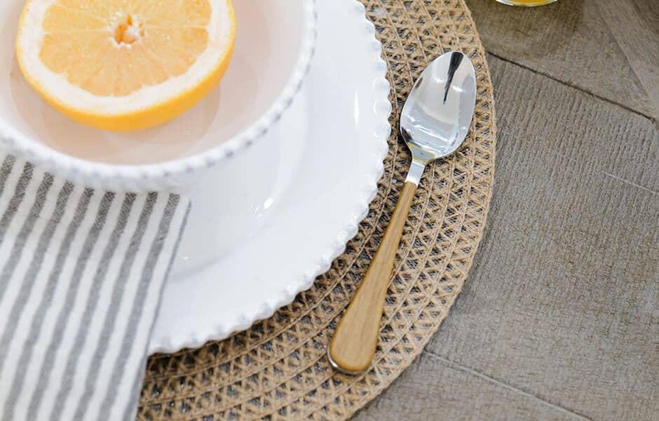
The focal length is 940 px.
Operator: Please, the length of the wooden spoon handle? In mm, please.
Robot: 111
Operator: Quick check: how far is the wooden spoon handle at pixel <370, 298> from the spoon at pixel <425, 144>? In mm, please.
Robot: 105
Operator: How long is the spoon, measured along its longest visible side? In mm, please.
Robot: 204
